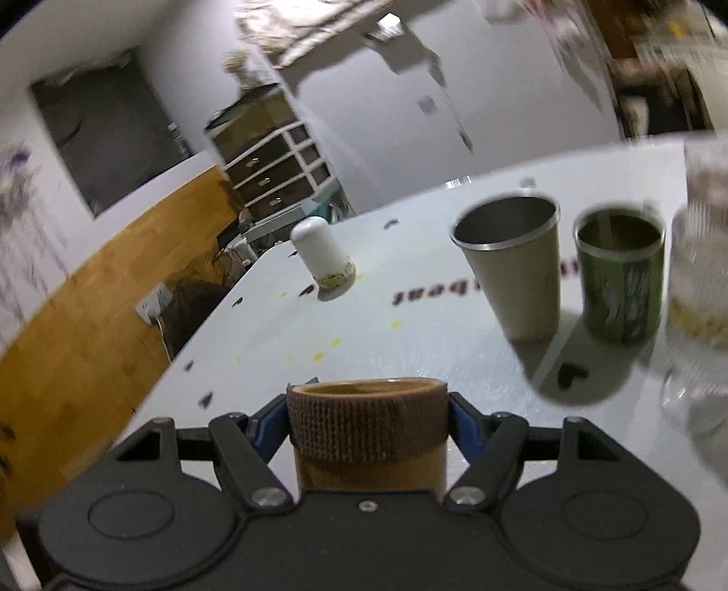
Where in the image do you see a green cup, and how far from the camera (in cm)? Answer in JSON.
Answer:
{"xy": [621, 277], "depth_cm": 17.5}

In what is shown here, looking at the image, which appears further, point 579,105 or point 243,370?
point 579,105

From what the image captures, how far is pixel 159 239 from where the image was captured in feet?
3.846

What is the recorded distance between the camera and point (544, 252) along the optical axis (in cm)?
20.2

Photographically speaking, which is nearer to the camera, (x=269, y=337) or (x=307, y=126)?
(x=269, y=337)

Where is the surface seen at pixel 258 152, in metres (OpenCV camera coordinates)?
(-0.421, -0.609, 1.115)

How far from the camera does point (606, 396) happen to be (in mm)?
188

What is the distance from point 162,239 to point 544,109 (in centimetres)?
153.2

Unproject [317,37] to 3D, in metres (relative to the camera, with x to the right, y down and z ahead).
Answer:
(-0.194, -0.997, 0.901)

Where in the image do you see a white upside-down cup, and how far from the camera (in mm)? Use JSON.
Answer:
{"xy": [321, 252], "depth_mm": 483}

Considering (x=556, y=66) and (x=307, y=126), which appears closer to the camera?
(x=556, y=66)

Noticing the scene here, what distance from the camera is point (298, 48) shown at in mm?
944

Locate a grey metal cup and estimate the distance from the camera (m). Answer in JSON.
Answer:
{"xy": [514, 268], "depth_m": 0.211}

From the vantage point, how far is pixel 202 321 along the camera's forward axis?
3.479ft

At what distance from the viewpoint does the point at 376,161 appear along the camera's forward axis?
124.3cm

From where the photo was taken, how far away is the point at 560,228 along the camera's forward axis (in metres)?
0.358

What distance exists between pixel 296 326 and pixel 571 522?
1.498 feet

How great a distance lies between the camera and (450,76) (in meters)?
0.930

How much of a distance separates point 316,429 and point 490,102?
1.222 m

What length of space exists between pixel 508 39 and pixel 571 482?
4.073 ft

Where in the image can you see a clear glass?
[696,291]
